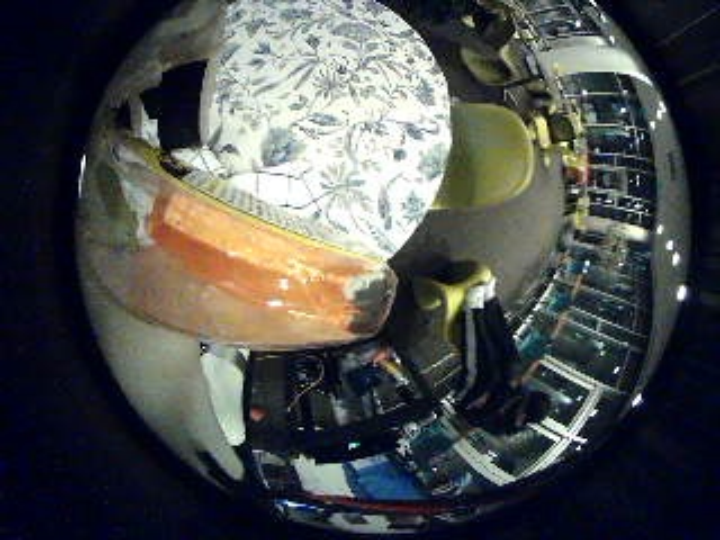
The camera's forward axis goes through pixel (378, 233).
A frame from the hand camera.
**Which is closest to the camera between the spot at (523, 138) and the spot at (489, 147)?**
The spot at (523, 138)

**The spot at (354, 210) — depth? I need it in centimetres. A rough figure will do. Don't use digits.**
Thirty-five centimetres

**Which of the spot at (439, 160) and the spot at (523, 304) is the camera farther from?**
The spot at (523, 304)

